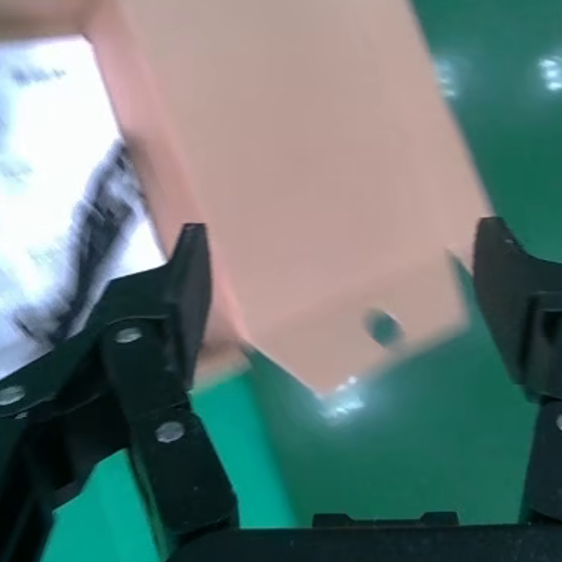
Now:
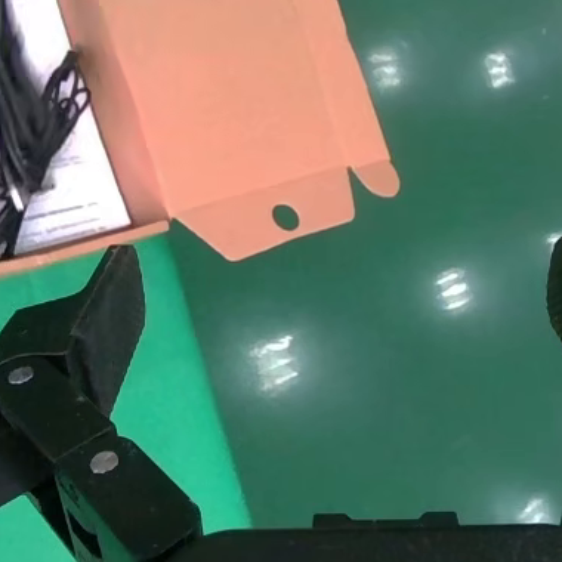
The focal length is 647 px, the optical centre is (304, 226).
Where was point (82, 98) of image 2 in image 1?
[132, 197]
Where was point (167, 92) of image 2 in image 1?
[230, 188]
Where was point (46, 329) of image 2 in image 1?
on the gripper
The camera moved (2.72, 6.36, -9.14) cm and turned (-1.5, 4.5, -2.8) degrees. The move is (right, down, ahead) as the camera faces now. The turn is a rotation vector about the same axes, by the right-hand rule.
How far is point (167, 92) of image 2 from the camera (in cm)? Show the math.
In image 1: (230, 188)
Lens distortion: small
Without the rotation = (230, 188) rotated by (1.5, -4.5, 2.8) degrees = (180, 166)
Shift in y = 166 − 92 = 74 px
Pixels from centre = 166 − 226 = -60 px
Depth = (focal length × move down − pixels from centre × move ahead) / shift = (647 × 6.36 − (-60) × (-9.14)) / 74 = (4114.92 − 548.4) / 74 = 3566.52 / 74 = 48.2 cm
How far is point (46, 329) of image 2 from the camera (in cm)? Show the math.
In image 1: it moves with the camera, so can't triangulate
Depth ≈ 11.1 cm
